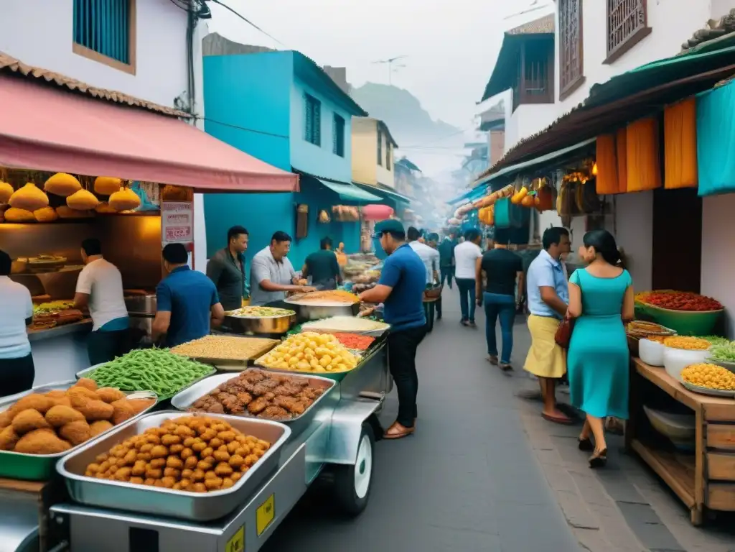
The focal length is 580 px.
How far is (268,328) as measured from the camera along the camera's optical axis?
604 cm

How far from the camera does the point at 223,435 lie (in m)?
2.98

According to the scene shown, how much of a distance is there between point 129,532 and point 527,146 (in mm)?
6839

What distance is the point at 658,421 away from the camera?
4.88m

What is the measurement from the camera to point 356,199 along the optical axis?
1759 centimetres

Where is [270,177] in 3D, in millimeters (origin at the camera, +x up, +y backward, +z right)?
(1213, -7125, -1195)

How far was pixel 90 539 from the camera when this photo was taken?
252 cm

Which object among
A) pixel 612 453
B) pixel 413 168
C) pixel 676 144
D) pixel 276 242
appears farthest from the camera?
pixel 413 168

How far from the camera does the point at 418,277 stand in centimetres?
594

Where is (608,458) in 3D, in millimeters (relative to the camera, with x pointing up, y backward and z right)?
(-1744, -5535, 2299)

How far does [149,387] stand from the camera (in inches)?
151

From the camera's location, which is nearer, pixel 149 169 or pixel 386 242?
pixel 149 169

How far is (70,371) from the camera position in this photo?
6.75m

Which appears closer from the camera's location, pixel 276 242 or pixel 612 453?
pixel 612 453

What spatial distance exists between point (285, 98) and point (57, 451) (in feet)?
42.7

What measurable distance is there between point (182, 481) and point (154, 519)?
195 mm

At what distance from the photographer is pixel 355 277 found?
13523 millimetres

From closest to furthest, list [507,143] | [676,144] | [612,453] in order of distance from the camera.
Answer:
1. [676,144]
2. [612,453]
3. [507,143]

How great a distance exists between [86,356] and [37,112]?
340 cm

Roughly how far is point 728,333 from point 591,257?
5.36 ft

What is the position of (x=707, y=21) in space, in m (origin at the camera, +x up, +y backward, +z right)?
(2.66, -6.05, 3.55)

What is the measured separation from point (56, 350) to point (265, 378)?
3.70m

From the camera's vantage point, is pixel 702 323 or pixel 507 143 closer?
pixel 702 323
